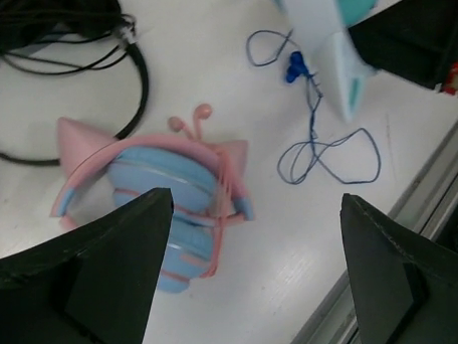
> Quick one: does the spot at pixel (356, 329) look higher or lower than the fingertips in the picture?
Lower
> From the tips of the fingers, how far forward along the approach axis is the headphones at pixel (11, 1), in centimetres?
Roughly 19.2 centimetres
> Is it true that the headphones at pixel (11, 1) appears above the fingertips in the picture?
Yes
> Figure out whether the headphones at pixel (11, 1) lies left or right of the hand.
Left
